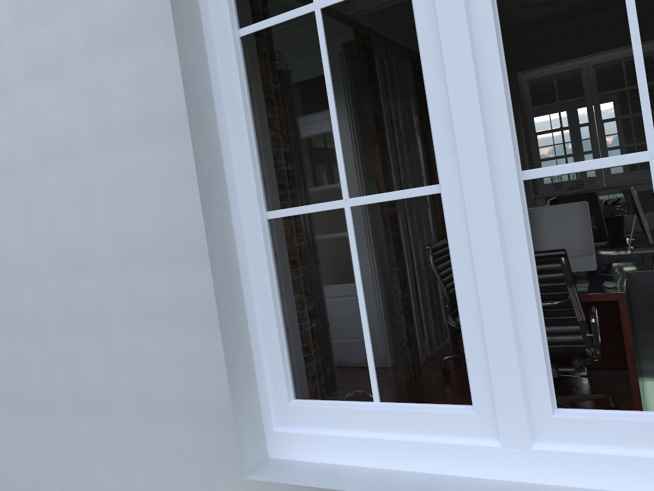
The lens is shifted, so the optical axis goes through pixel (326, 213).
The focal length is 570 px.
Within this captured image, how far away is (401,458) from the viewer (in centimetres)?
149

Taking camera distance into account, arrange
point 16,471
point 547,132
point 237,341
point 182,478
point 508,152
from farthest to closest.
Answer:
point 547,132
point 16,471
point 182,478
point 237,341
point 508,152

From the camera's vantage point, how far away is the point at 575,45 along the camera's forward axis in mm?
6276

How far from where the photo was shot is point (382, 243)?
783 centimetres

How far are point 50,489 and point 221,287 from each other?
157 centimetres

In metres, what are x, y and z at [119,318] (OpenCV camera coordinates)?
(-0.79, 0.40, 2.16)

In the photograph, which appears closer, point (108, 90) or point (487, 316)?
point (487, 316)

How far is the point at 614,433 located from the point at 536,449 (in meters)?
0.18

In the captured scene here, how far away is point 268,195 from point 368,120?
1.53 m

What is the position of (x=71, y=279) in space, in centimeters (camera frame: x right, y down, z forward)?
(-103, 26, 228)

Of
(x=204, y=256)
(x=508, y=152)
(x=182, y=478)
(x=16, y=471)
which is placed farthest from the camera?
(x=16, y=471)

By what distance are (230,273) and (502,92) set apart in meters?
0.90

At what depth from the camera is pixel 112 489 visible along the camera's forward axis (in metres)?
2.25

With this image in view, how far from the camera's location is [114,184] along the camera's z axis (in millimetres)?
2117

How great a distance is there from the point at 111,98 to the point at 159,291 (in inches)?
28.9

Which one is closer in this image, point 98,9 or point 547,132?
point 98,9

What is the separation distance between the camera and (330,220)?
4.98m

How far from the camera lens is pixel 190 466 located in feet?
6.70

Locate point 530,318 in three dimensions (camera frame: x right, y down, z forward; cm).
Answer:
(48, 24, 132)

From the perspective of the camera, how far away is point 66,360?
233cm

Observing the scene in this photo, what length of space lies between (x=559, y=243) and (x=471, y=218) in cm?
237

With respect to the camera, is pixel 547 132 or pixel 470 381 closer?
pixel 470 381

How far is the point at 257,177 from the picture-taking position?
5.49 feet
